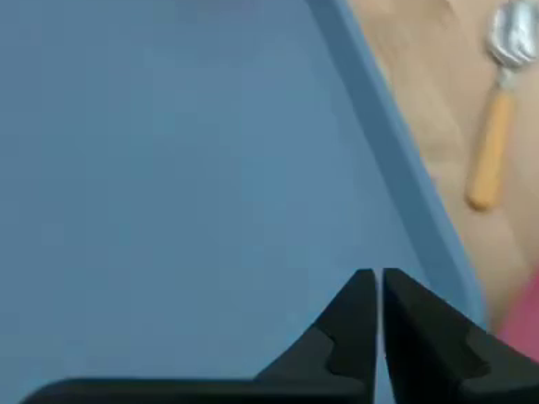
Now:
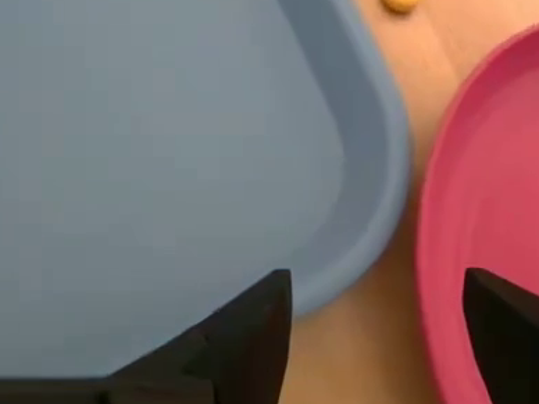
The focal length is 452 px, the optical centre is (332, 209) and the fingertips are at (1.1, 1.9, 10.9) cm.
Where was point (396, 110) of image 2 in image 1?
[471, 277]
